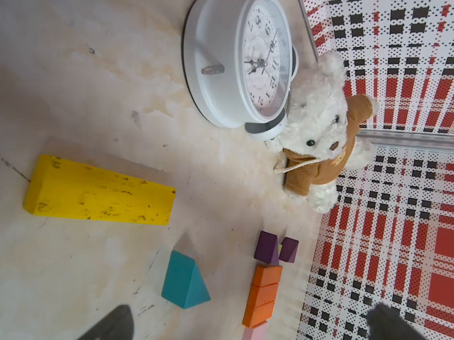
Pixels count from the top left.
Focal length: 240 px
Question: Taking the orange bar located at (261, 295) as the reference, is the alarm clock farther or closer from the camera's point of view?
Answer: closer

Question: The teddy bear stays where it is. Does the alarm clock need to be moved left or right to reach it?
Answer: right

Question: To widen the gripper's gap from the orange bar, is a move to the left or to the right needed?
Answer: left

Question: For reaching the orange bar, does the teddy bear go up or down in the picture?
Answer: down

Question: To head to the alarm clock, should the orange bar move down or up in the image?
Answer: up

